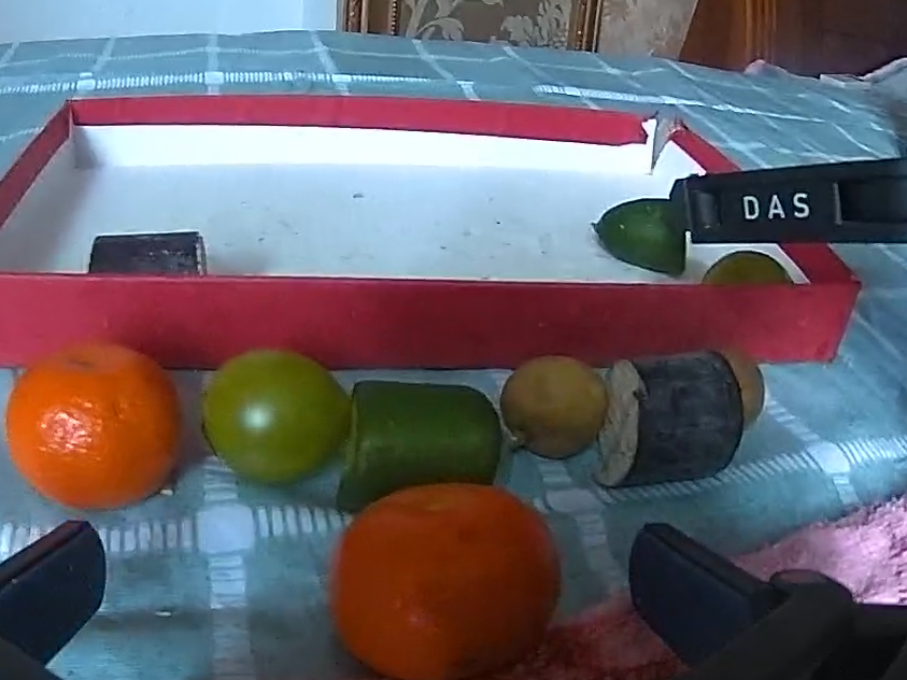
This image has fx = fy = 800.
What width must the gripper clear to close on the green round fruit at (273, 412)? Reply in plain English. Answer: The real-world width of the green round fruit at (273, 412) is close to 0.034 m.
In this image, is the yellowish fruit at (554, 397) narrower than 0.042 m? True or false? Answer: true
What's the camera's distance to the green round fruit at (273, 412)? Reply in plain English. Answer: The camera is separated from the green round fruit at (273, 412) by 0.188 m.
